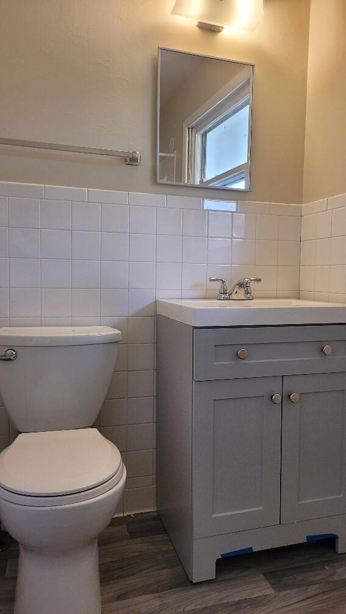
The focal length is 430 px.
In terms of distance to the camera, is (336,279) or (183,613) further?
(336,279)

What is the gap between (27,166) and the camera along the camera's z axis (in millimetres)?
1654

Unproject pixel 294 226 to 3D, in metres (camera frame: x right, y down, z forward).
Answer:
(0.58, -0.39, 2.05)

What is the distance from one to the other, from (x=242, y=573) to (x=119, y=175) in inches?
61.1

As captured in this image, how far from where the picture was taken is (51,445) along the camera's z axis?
4.38ft

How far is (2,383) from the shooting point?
1.46m

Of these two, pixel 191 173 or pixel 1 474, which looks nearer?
pixel 1 474

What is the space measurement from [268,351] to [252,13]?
142 cm

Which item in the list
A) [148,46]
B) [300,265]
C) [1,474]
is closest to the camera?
[1,474]

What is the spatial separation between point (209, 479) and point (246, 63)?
5.66ft

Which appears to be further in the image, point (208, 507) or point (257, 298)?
point (257, 298)

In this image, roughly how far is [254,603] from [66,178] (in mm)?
1627

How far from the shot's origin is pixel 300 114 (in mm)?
2020

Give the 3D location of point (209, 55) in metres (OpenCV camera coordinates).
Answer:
(0.15, -1.08, 1.85)

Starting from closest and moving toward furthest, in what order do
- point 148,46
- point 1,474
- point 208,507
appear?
point 1,474 → point 208,507 → point 148,46

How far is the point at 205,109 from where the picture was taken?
6.15 feet

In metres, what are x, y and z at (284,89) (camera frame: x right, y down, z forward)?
(0.51, -1.01, 1.98)

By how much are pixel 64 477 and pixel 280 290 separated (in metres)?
1.33

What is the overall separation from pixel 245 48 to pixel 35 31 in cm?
89

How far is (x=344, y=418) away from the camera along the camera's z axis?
1.55 meters

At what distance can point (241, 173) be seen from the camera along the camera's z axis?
1934mm

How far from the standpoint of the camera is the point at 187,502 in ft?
4.72

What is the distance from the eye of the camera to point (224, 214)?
1.93m
